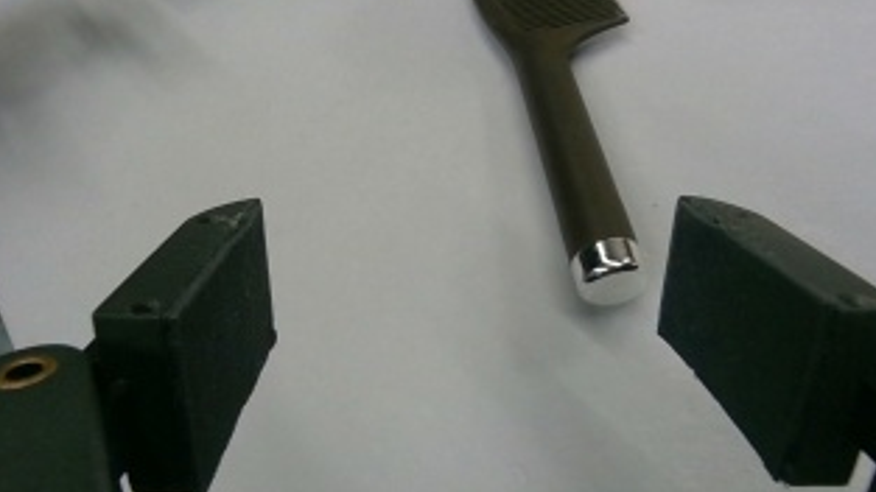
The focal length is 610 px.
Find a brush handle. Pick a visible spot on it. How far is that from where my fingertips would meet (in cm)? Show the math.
Where the fingertips would meet: pixel (472, 286), depth ≈ 11.2 cm
Brush handle: pixel (591, 216), depth ≈ 16.5 cm
Forward = object depth - fingertip depth = 16.5 - 11.2 = 5.3 cm
Right of the fingertips ≈ 3.6 cm
Down from the fingertips ≈ -1.6 cm
Straight-line distance = √(forward² + right² + down²) = √(5.3² + 3.6² + (-1.6)²) = 6.6 cm
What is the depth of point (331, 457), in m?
0.17
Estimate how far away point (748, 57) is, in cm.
20.4
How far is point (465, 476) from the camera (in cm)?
15.5
